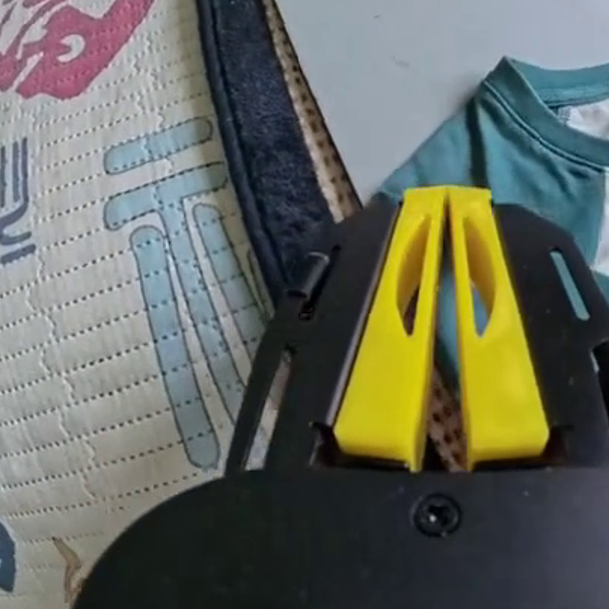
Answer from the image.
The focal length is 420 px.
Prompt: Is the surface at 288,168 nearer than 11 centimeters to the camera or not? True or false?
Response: False

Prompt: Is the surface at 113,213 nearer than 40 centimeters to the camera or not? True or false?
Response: True

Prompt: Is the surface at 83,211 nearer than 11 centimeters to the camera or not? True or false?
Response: False

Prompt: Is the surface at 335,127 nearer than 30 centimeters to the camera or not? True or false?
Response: True

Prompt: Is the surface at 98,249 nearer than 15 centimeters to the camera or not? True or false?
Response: False

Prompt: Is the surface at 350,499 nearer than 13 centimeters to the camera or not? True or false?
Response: True

